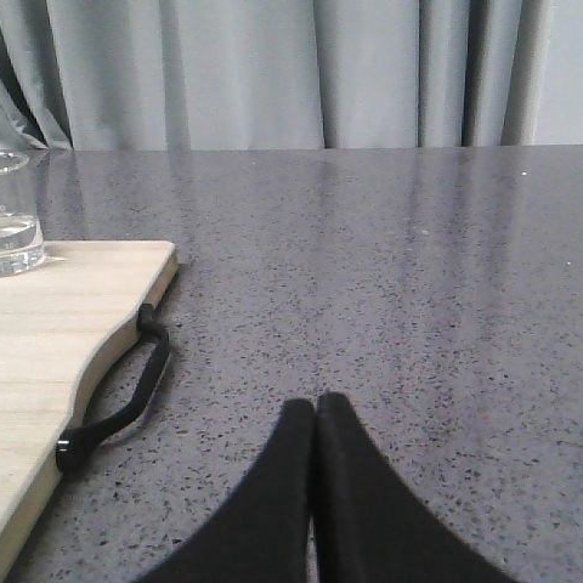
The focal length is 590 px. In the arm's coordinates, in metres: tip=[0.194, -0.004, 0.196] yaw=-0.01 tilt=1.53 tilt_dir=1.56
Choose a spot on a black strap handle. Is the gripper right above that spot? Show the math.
Black strap handle: at (122, 390)
Going straight down, the gripper lands: below the picture
Gap right in the picture: about -0.092 m
Gap up in the picture: about 0.136 m
Picture right, in the arm's axes = (cos(yaw), sin(yaw)) = (cos(-0.01), sin(-0.01)) = (1.000, -0.010)
Picture up, in the arm's axes = (-sin(yaw), cos(yaw)) = (0.010, 1.000)
Move = gap right * picture right + gap up * picture up = -0.092 * (1.000, -0.010) + 0.136 * (0.010, 1.000) = (-0.091, 0.137) m
Target = tip + move = (0.194, -0.004) + (-0.091, 0.137) = (0.103, 0.133) m
Distance to move = sqrt((-0.091)^2 + 0.137^2) = 0.164 m
Lined up (within 0.02 m)? 0.164 >= 0.02, so no
